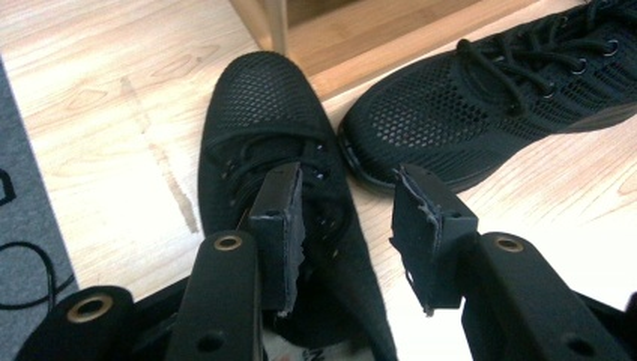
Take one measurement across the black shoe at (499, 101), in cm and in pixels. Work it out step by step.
Actual size ≈ 7.2 cm
Endpoints: (474, 43), (520, 148)
Size in pixels = √((520 − 474)² + (148 − 43)²) = 115 px
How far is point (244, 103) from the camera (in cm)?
19.4
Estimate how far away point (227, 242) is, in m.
0.076
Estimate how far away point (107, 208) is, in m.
0.235
